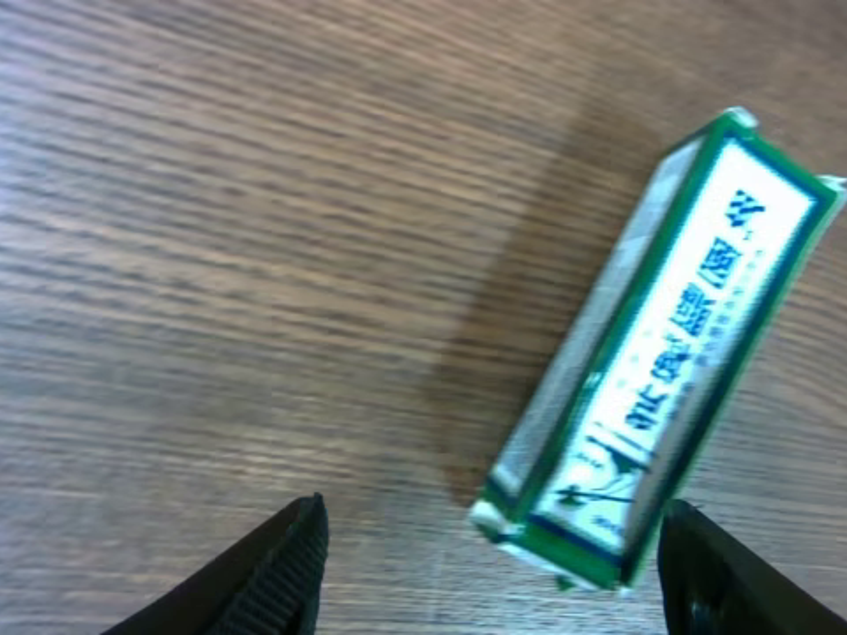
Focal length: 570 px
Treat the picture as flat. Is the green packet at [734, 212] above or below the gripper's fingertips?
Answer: In the picture, the green packet at [734, 212] is above the gripper's fingertips.
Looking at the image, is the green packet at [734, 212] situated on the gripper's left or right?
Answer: The green packet at [734, 212]? right.
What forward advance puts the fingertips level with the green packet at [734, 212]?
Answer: About 1.7 inches, forward only.
